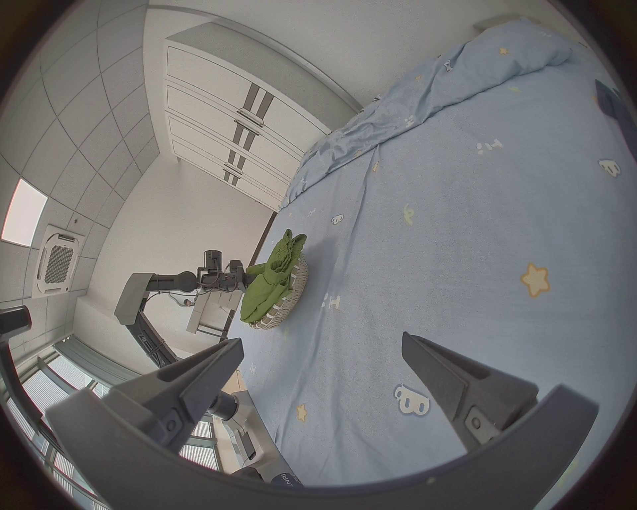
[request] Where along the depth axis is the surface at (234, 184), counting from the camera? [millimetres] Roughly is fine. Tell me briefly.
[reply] 2048 mm.
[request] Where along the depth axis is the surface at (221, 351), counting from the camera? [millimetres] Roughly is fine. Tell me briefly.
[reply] 65 mm.
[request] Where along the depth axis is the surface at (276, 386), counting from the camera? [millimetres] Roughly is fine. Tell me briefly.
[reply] 369 mm.
